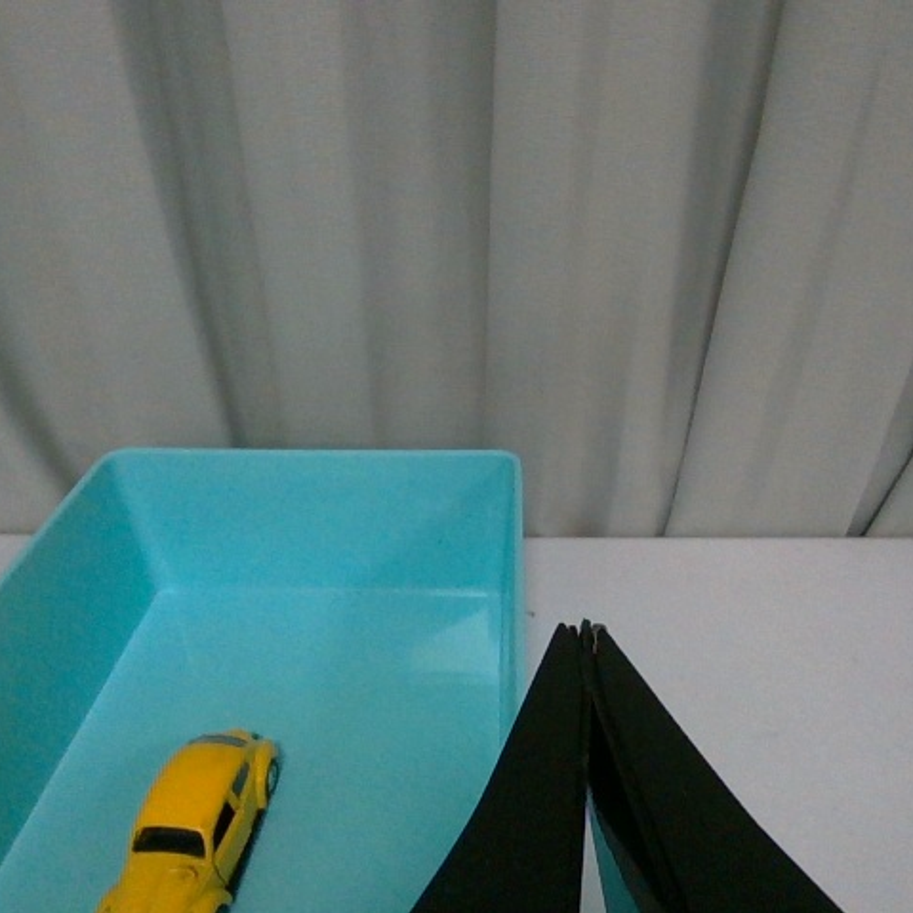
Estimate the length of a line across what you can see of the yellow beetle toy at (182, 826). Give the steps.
Actual span ~ 4.8 cm
Endpoints: (142, 809), (247, 854)
Span in the image = sqrt((247 - 142)**2 + (854 - 809)**2) = 114 px
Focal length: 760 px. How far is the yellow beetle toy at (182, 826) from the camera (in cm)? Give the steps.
Distance = focal length * actual span / span in the image = 760 * 4.8 / 114 = 32.0 cm
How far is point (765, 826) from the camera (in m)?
0.358
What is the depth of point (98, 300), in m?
0.417
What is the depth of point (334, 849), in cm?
33.6
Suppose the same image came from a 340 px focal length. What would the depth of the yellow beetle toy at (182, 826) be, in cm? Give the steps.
Distance = focal length * actual span / span in the image = 340 * 4.8 / 114 = 14.3 cm
